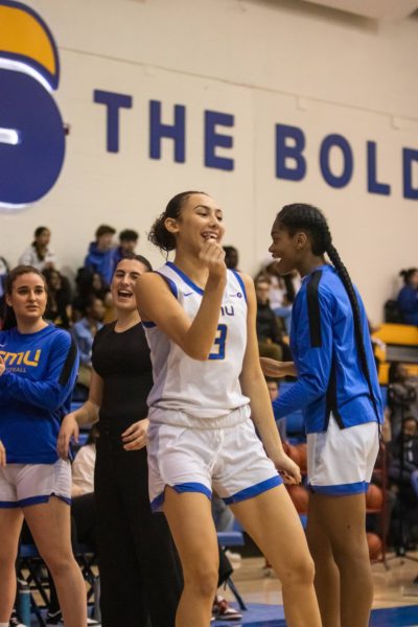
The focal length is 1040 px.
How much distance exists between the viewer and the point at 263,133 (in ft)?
50.8

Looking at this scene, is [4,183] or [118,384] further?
[4,183]

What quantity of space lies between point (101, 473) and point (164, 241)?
1.24 meters

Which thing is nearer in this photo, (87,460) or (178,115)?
(87,460)

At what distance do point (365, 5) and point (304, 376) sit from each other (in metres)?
12.7

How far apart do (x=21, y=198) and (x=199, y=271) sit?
9.63m

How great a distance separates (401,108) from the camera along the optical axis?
55.7 feet

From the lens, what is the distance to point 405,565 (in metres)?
10.6

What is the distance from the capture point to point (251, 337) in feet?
12.4

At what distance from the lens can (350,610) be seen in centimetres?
407

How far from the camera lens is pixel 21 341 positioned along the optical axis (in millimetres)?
5098

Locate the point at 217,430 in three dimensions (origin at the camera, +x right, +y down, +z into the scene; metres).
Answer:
(0.03, 0.39, 3.52)

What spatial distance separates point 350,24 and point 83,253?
6.07 metres

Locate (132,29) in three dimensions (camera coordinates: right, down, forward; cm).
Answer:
(-106, -390, 1430)

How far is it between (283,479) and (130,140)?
35.7ft

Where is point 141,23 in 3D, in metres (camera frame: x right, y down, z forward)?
(-0.93, -4.01, 14.38)

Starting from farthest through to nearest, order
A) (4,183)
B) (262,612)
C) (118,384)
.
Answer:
(4,183)
(262,612)
(118,384)

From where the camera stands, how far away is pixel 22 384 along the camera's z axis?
4.84m

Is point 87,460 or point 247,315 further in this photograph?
point 87,460

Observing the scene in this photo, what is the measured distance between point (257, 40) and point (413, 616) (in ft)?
34.7

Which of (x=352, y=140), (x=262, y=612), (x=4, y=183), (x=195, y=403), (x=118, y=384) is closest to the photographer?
(x=195, y=403)

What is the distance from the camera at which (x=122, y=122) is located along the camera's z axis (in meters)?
14.1

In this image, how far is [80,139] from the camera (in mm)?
13742
